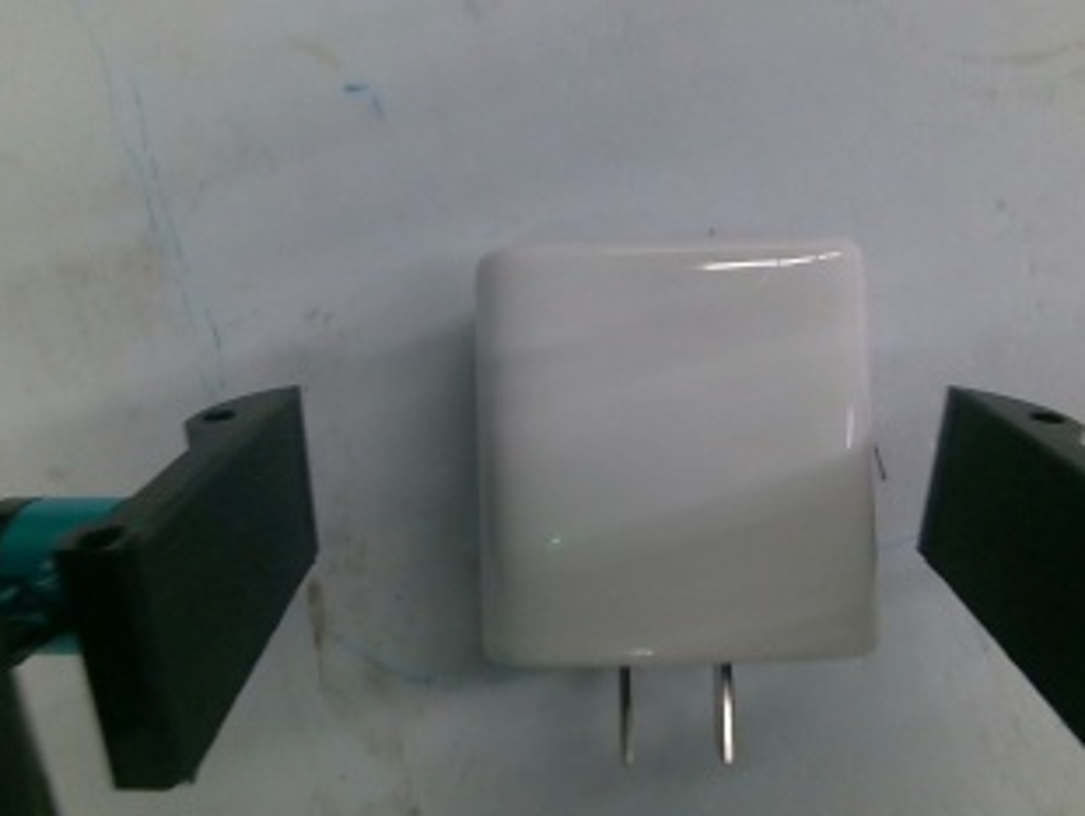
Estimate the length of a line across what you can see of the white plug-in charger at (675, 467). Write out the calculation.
Physical span ~ 5.0 cm
Edges: (670, 247), (680, 664)
Span in the image = sqrt((680 - 670)**2 + (664 - 247)**2) = 417 px
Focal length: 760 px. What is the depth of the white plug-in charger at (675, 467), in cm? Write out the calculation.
Distance from the camera = focal length * physical span / span in the image = 760 * 5.0 / 417 = 9.1 cm
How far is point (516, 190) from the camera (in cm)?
11.5
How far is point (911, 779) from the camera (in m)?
0.11
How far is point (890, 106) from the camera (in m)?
0.11
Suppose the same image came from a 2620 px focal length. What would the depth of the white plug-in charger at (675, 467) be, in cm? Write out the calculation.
Distance from the camera = focal length * physical span / span in the image = 2620 * 5.0 / 417 = 31.4 cm
